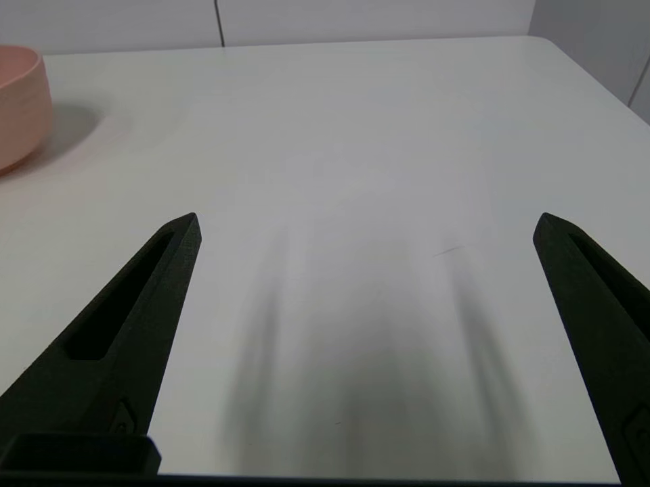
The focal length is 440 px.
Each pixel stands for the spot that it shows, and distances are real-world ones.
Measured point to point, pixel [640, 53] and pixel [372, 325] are 17 inches apart.
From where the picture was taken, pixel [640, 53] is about 18 inches away.
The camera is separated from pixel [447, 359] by 9 inches.
